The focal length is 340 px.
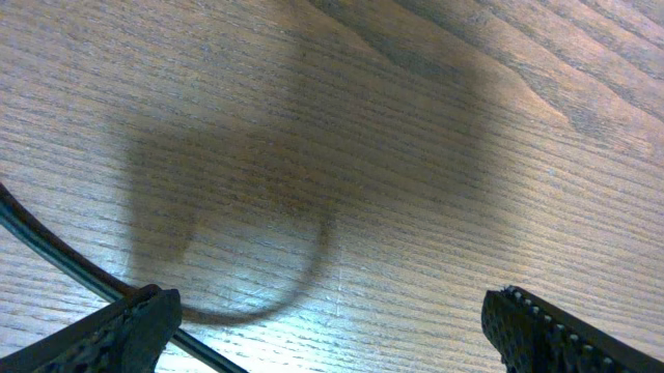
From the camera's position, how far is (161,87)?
0.359 feet

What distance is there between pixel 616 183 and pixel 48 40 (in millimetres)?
223

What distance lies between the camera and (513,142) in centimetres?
13.7

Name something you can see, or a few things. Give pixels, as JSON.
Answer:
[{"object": "black cord", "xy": [62, 249]}]

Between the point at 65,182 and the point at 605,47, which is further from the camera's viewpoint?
the point at 605,47

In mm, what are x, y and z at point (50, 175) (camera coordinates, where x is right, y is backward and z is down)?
(-90, -105, -4)

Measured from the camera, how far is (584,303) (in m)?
0.152

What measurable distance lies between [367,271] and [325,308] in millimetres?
21

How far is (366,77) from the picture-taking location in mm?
122

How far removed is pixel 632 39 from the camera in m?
0.143

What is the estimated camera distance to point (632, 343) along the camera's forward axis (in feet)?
0.523

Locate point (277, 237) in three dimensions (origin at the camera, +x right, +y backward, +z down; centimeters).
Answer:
(-2.1, -12.2, 1.8)

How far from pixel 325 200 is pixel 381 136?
0.104ft

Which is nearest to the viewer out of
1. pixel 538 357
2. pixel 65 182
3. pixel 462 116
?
pixel 538 357

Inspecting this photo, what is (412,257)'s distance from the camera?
13.3 centimetres

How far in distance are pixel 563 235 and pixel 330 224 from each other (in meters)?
0.104

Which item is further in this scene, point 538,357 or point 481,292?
point 481,292

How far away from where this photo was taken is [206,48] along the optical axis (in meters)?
0.111
